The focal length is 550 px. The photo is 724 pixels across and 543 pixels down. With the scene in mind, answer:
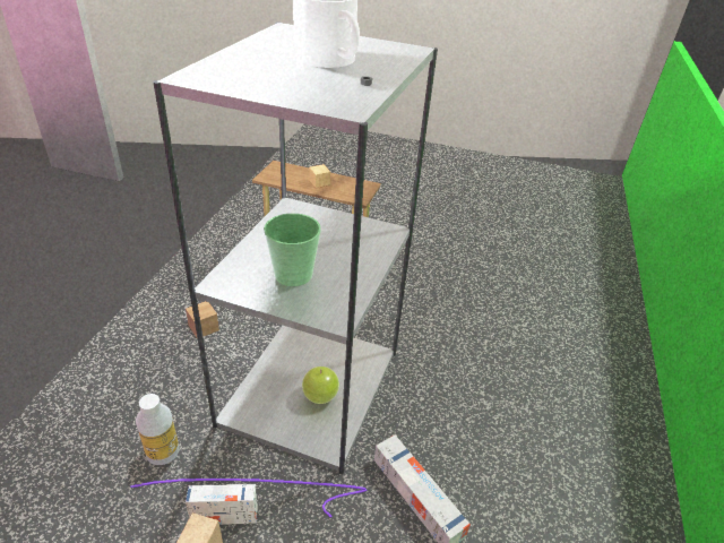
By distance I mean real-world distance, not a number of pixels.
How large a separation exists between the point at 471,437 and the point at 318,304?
0.42 metres

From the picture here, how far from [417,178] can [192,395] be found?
1.917ft

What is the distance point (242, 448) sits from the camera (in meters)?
0.96

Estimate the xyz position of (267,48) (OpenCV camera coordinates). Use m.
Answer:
(-0.126, -0.298, 0.738)

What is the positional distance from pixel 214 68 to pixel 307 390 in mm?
578

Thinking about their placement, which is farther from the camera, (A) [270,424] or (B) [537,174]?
(B) [537,174]

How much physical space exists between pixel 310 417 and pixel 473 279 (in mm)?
583

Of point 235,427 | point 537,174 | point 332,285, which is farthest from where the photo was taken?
point 537,174

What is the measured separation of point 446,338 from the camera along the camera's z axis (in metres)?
1.21

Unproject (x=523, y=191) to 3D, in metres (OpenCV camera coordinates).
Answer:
(0.513, -0.254, 1.759)

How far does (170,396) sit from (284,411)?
22.2 centimetres

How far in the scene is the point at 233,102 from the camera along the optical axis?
59.7cm

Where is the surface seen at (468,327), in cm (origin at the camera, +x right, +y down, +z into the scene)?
(24.0, 12.6, 124.3)

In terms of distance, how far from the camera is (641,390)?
44.25 inches

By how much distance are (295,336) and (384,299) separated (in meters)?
0.24

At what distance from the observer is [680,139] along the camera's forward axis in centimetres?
136.0

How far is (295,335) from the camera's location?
1.17 meters

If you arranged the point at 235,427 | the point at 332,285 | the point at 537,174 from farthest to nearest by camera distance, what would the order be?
the point at 537,174, the point at 235,427, the point at 332,285

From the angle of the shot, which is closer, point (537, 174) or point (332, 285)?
point (332, 285)

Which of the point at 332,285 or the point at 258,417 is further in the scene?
the point at 258,417

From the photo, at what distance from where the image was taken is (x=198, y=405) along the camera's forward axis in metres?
1.03

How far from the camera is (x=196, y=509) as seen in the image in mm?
825

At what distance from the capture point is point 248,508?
83.2 centimetres
